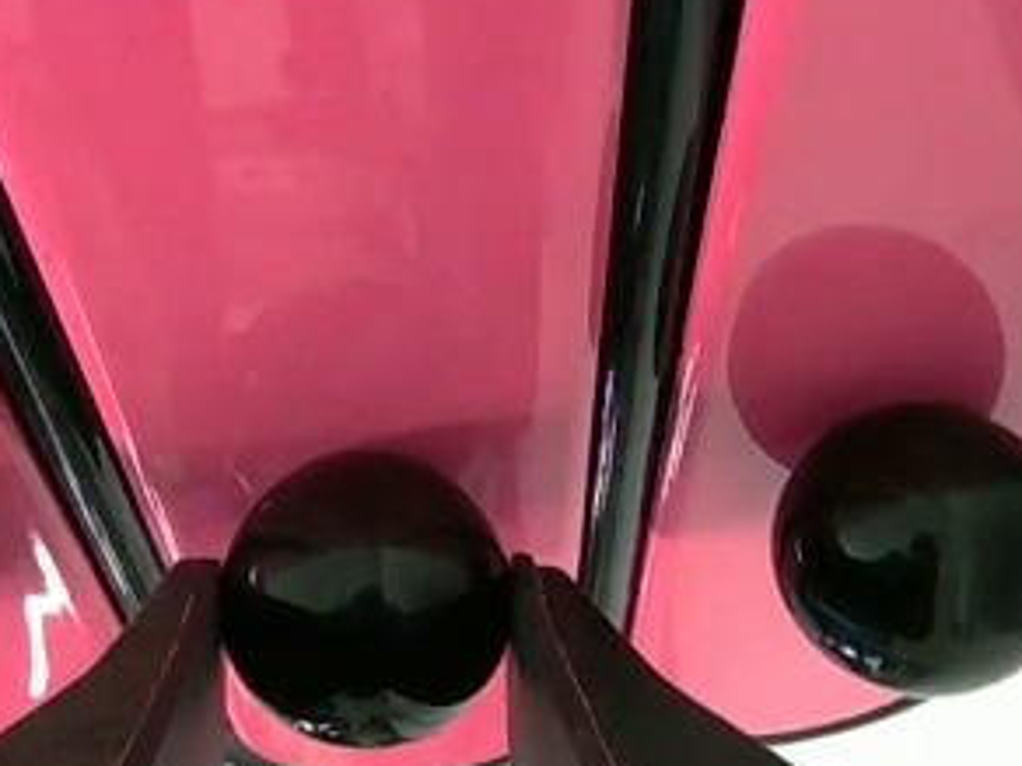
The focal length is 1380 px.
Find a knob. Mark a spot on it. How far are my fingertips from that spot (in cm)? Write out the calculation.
Where the fingertips would meet: at (374, 588), depth ≈ 14.9 cm
Knob: at (922, 529), depth ≈ 13.5 cm
Ahead = object depth - fingertip depth = 13.5 - 14.9 = -1.4 cm
Right of the fingertips ≈ 5.4 cm
Down from the fingertips ≈ -0.8 cm
Total distance = sqrt(ahead^2 + right^2 + down^2) = sqrt((-1.4)^2 + 5.4^2 + (-0.8)^2) = 5.6 cm
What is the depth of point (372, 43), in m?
0.10
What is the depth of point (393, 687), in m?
0.14
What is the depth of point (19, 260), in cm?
12.0
